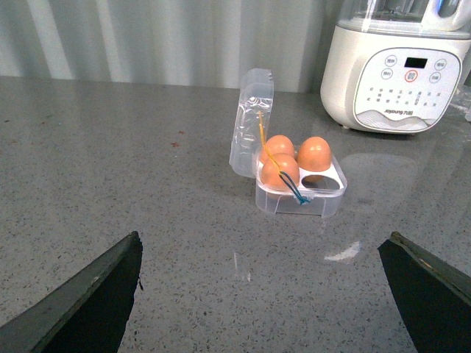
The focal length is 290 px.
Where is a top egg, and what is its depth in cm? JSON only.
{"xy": [314, 154], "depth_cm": 33.7}
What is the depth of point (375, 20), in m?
0.467
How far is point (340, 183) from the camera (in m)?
0.326
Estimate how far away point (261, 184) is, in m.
0.314
